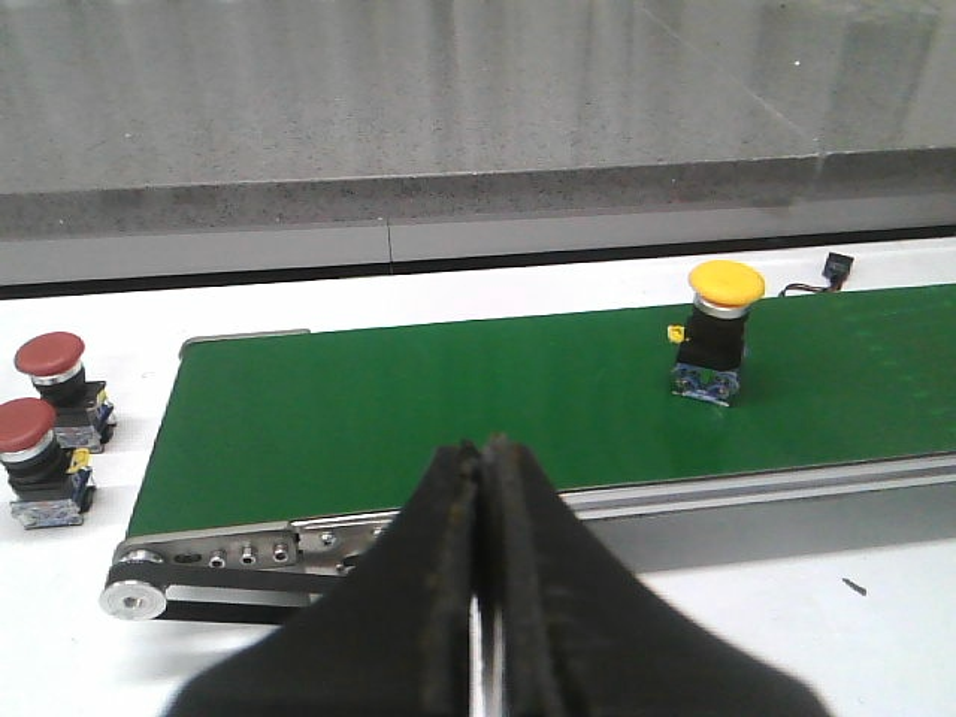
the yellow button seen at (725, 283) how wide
around 3.7 centimeters
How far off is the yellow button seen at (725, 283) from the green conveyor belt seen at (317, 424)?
around 22.9 centimeters
